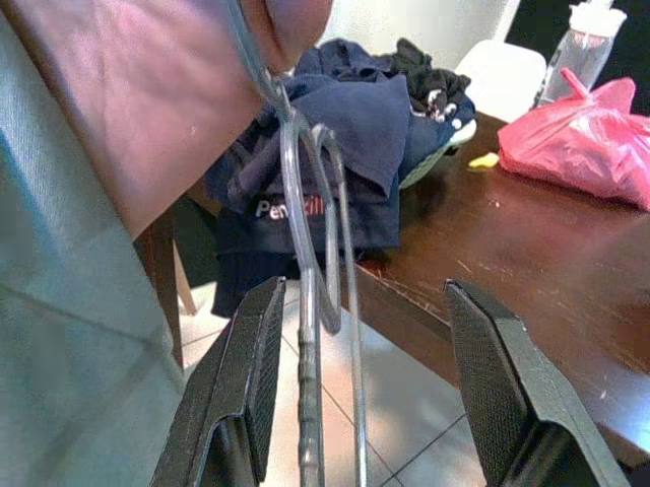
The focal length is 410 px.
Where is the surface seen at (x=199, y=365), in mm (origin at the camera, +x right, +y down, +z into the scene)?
(-25, 25, 79)

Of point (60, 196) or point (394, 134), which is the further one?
point (394, 134)

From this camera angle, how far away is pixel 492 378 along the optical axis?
8.2 cm

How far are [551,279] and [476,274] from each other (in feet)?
0.265

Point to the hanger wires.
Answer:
(304,304)

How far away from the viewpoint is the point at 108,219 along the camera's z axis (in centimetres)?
13.0

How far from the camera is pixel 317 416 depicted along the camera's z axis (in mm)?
119

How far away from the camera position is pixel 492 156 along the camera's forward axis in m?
0.656

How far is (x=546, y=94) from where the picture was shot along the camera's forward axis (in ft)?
2.112

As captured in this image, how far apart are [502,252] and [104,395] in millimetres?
390

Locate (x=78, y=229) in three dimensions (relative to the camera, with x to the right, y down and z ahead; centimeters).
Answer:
(-7.4, -0.3, 11.9)

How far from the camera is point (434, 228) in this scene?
0.442 metres

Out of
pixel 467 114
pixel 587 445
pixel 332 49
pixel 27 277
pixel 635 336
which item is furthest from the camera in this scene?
pixel 332 49

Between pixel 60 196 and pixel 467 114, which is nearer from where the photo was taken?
pixel 60 196

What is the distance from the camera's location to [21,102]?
0.103 metres

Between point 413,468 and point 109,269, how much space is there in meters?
0.893

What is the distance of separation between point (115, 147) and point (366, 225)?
0.831 feet

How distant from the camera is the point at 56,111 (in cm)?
11.2
